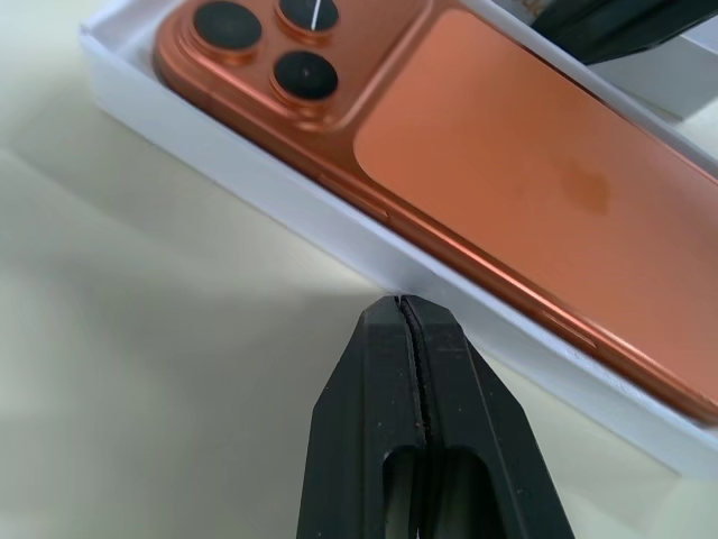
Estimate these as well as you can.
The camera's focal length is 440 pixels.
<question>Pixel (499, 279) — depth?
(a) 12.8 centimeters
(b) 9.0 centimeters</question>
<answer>(b)</answer>
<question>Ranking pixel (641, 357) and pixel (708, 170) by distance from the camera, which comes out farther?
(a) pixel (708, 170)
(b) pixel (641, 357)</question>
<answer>(a)</answer>
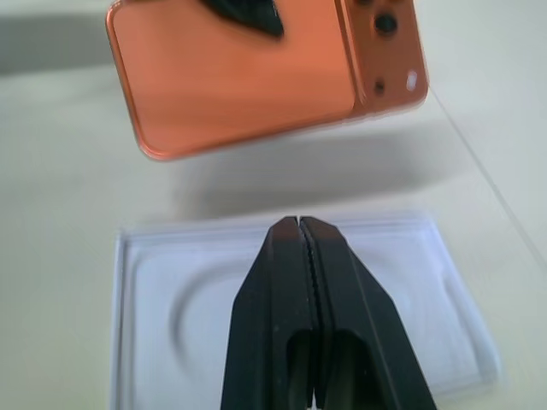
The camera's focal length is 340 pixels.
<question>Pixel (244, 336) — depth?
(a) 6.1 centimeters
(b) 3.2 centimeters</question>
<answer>(a)</answer>
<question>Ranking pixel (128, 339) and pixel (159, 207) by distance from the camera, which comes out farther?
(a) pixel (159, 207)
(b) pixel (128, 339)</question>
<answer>(a)</answer>
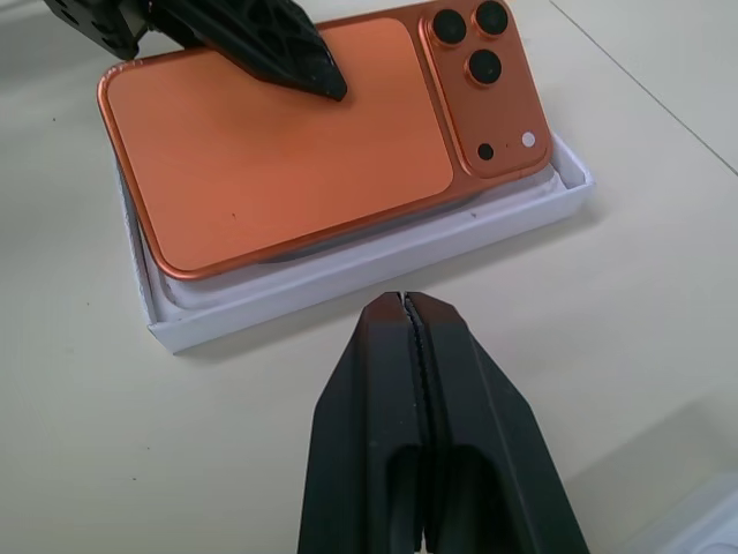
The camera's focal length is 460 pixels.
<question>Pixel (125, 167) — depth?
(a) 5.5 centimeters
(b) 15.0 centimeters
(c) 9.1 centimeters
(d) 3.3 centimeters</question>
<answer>(b)</answer>
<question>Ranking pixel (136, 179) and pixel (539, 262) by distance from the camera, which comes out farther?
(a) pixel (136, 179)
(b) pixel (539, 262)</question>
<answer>(b)</answer>
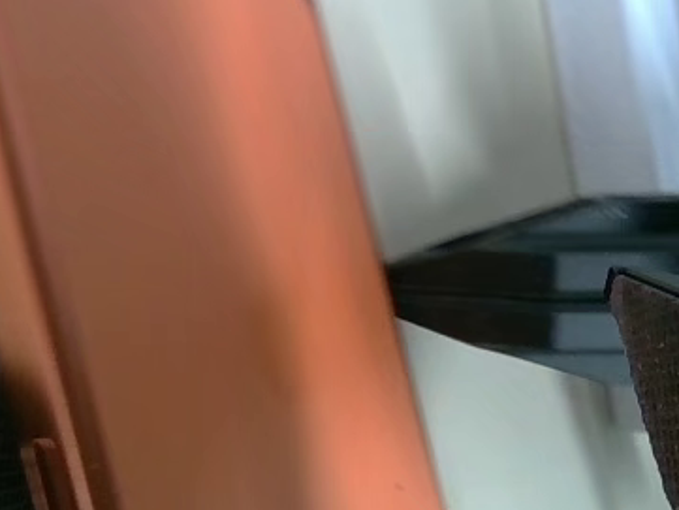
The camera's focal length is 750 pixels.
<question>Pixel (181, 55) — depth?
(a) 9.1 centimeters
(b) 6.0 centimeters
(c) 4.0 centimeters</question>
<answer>(a)</answer>
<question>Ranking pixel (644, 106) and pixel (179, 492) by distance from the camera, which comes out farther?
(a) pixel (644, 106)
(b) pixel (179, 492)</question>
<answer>(a)</answer>
